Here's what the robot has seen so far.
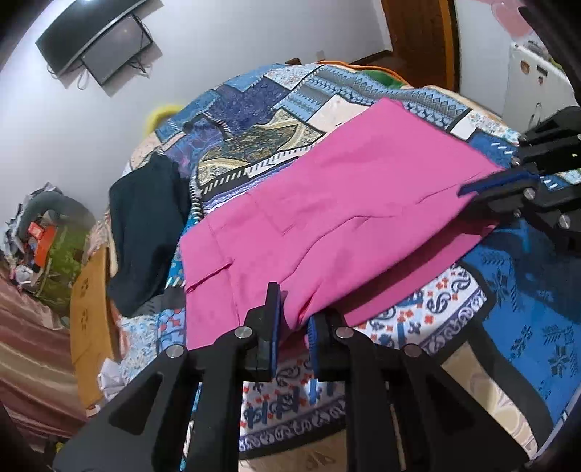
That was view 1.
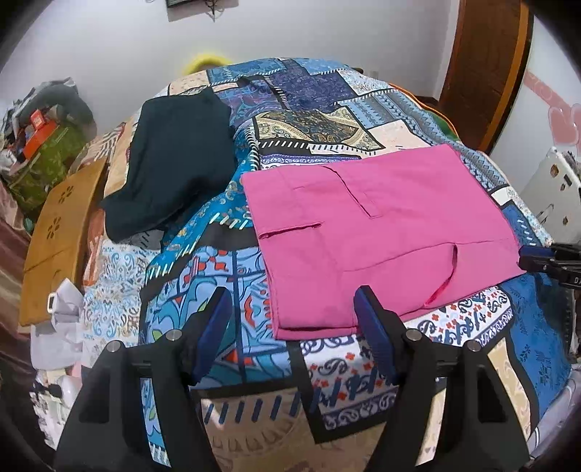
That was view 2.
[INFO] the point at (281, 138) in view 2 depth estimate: 33 cm
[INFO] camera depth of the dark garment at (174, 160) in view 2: 30 cm
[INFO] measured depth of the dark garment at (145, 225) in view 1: 34 cm
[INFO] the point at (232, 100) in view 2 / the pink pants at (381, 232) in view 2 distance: 57 cm
